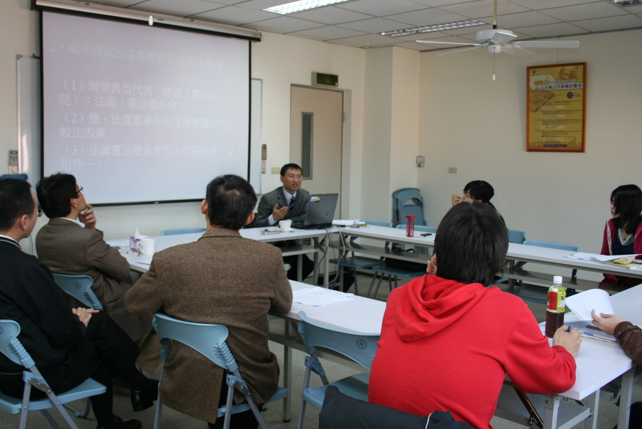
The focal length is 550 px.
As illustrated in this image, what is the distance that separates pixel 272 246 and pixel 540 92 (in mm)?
4869

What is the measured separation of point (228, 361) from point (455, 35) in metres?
4.96

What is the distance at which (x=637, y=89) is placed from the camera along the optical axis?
17.8 feet

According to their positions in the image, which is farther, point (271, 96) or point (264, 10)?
point (271, 96)

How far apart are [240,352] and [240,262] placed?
0.35 m

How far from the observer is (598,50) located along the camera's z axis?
5.64 m

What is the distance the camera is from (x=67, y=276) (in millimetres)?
2773

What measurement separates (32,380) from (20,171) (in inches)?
122

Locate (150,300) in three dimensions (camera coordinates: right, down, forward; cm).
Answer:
(-66, 33, 214)

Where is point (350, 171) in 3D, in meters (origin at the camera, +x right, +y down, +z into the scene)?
(0.38, -0.55, 7.15)

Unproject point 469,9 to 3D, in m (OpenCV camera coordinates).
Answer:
(1.30, -1.80, 4.81)

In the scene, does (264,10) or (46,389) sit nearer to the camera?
(46,389)

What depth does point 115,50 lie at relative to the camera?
500 centimetres

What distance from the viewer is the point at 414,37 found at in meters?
6.20

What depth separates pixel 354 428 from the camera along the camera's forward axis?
1.27 m

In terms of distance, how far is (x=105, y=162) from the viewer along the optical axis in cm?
506

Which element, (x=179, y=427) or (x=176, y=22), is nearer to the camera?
(x=179, y=427)

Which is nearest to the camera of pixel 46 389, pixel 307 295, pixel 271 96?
pixel 46 389

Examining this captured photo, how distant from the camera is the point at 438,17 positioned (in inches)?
205

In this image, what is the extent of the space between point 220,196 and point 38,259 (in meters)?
0.95

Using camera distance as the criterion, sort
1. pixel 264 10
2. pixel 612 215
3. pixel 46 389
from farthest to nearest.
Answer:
pixel 264 10 > pixel 612 215 > pixel 46 389

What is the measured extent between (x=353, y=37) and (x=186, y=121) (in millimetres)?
2169

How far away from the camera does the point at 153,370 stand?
2.92 meters
